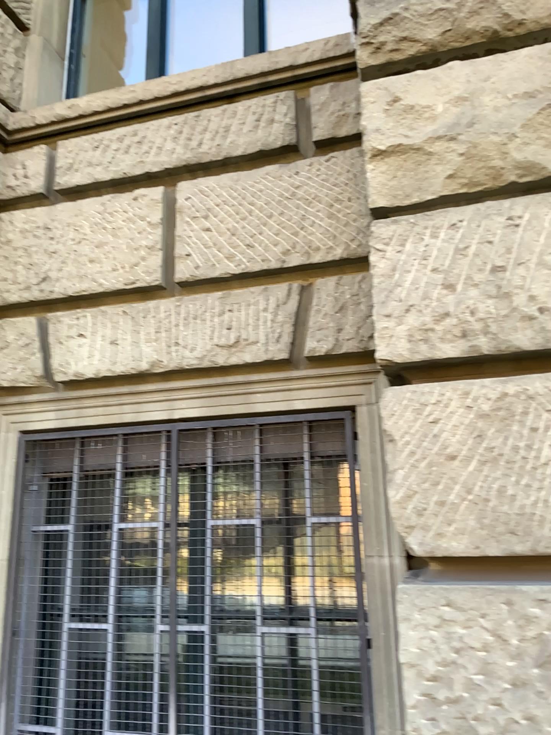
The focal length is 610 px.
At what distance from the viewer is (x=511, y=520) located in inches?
58.7

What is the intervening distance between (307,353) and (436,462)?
75 centimetres

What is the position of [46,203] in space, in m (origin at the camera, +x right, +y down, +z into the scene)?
(-1.01, -0.69, 2.68)

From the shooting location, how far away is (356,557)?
203 cm

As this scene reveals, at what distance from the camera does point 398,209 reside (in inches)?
72.0

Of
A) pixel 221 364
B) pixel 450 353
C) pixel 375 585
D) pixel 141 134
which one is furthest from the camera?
pixel 141 134

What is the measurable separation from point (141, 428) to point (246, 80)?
1485 millimetres

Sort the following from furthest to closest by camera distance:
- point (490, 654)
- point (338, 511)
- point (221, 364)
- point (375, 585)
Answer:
point (221, 364) → point (338, 511) → point (375, 585) → point (490, 654)

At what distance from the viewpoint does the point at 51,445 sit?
2.57m

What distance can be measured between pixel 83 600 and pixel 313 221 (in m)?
1.69

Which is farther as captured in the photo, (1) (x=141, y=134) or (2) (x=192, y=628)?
(1) (x=141, y=134)

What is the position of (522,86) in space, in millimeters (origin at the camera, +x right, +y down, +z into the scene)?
(721, -795, 1767)

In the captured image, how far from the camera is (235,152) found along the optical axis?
96.6 inches

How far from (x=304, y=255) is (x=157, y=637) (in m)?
1.48

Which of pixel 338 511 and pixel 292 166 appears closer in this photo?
pixel 338 511

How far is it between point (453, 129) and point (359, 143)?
602 millimetres

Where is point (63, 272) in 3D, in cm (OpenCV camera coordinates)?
(-89, -37, 256)

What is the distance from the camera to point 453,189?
1780 mm

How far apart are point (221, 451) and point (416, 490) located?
980 millimetres

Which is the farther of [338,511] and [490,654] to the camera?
[338,511]

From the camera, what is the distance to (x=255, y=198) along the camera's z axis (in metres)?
2.37

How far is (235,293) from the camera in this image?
2328 mm

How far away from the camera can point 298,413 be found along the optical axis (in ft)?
7.39
